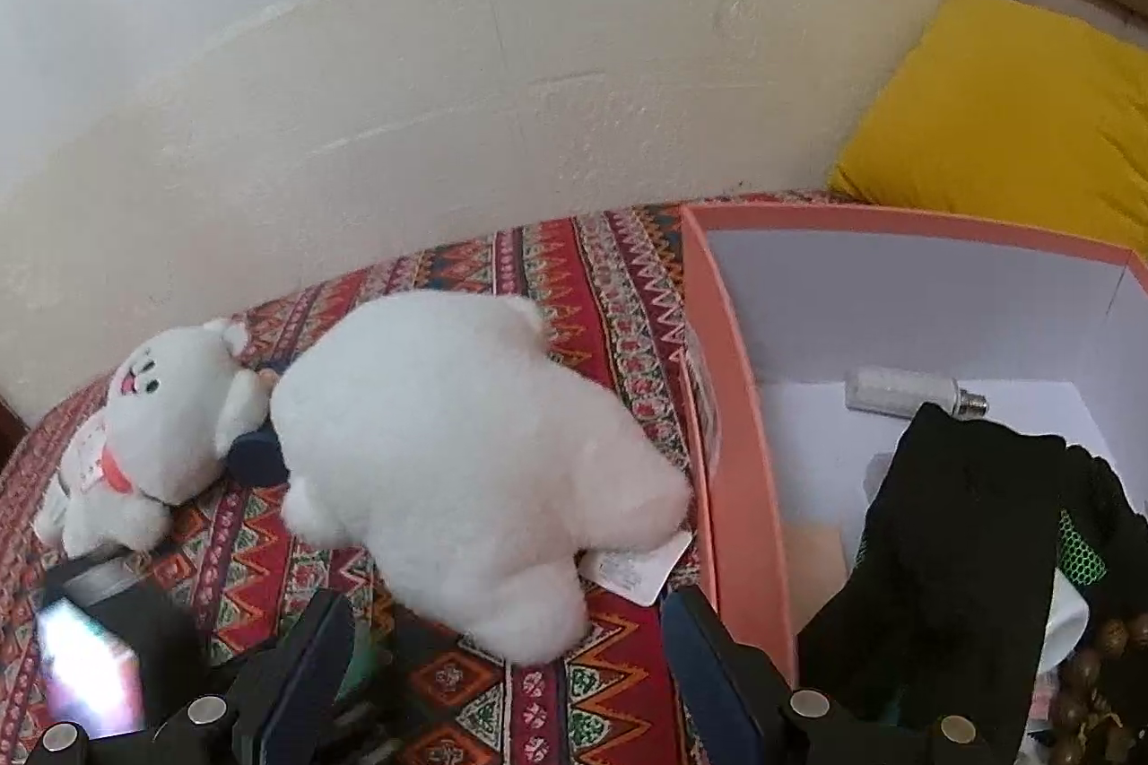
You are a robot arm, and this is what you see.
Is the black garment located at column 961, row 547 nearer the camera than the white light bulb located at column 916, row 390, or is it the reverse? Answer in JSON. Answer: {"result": "black garment"}
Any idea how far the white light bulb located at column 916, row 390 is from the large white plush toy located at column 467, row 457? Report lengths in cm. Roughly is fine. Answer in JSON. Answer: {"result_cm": 26}
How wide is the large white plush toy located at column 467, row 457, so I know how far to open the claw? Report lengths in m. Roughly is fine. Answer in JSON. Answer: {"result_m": 0.17}
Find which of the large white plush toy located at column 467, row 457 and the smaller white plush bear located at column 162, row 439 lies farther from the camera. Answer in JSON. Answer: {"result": "smaller white plush bear"}
